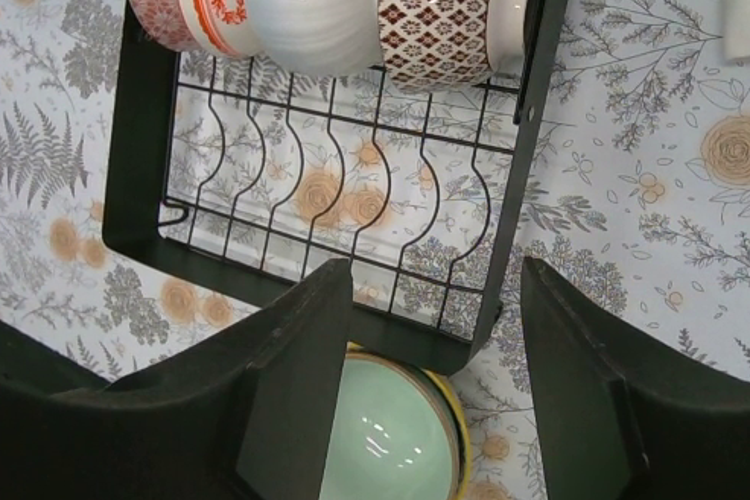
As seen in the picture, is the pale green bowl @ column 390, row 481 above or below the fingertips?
below

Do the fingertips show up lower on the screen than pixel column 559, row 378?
no

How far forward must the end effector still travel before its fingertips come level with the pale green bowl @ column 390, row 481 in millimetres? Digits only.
25

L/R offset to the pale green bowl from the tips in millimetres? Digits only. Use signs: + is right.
-31

